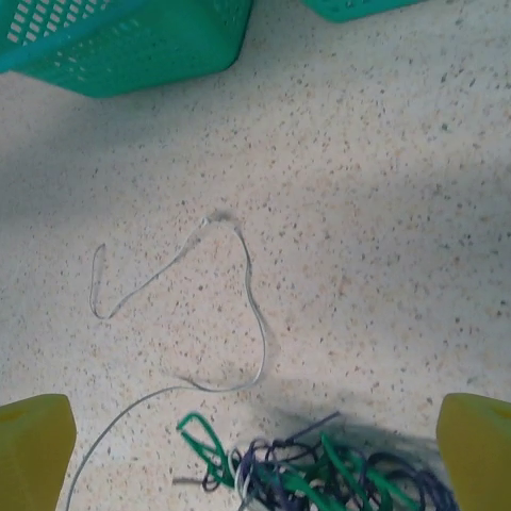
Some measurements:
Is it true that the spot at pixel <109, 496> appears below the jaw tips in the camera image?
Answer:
yes
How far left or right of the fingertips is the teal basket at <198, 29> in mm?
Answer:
left by 37 millimeters
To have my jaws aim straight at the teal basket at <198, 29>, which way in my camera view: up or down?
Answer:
up
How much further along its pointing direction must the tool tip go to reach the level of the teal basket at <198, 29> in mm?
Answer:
approximately 261 millimeters
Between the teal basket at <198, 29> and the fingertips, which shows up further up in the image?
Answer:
the teal basket at <198, 29>
